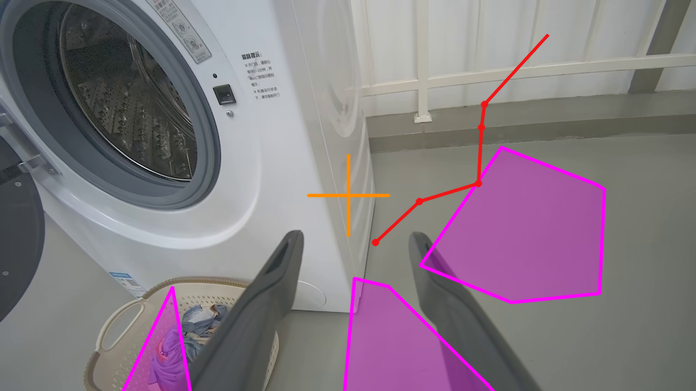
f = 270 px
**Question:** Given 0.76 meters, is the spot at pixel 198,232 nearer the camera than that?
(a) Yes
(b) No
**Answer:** (a) Yes

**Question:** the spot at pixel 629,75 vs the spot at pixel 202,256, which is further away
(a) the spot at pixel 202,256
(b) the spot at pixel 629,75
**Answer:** (b) the spot at pixel 629,75

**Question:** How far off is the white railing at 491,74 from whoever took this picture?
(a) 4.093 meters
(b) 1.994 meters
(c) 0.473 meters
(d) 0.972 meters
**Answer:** (d) 0.972 meters

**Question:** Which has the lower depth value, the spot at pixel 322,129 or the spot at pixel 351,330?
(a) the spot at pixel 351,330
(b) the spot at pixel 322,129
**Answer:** (b) the spot at pixel 322,129

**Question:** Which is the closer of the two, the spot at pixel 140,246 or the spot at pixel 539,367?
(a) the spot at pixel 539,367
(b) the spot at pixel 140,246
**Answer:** (a) the spot at pixel 539,367

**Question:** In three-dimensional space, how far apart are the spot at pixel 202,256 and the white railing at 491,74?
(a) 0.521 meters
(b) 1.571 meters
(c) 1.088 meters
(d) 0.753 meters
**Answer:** (c) 1.088 meters

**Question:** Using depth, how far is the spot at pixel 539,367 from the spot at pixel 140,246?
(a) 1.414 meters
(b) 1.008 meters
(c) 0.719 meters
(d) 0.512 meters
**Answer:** (c) 0.719 meters

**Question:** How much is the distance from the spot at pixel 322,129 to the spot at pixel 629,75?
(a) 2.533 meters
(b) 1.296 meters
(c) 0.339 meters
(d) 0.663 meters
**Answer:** (b) 1.296 meters

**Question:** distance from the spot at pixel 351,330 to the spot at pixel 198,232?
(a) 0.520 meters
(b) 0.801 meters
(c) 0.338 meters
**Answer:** (c) 0.338 meters

